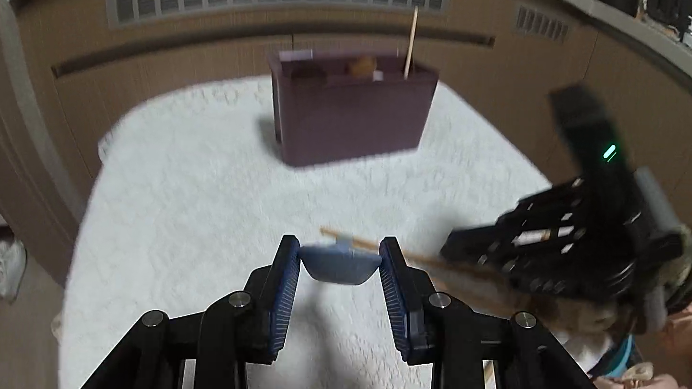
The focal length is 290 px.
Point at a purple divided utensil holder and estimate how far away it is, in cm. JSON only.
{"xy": [330, 115], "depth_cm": 29.5}
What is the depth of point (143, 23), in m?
0.335
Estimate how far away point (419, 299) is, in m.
0.080
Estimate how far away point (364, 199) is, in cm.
30.4
